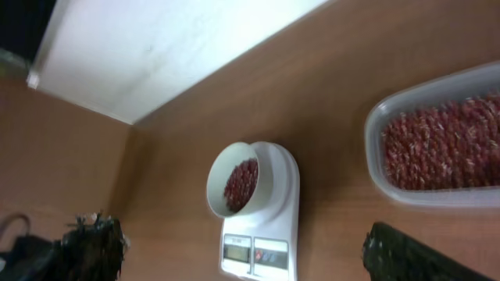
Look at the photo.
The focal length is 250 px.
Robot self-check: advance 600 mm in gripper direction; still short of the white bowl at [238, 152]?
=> No
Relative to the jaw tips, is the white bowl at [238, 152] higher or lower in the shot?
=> Higher
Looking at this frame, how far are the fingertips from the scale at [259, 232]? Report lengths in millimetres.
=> 327 mm
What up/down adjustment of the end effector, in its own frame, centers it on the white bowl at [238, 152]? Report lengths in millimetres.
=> 128 mm down
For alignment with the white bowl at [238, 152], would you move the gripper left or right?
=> Left
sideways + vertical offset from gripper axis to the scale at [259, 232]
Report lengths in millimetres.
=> 17 mm right, 229 mm down
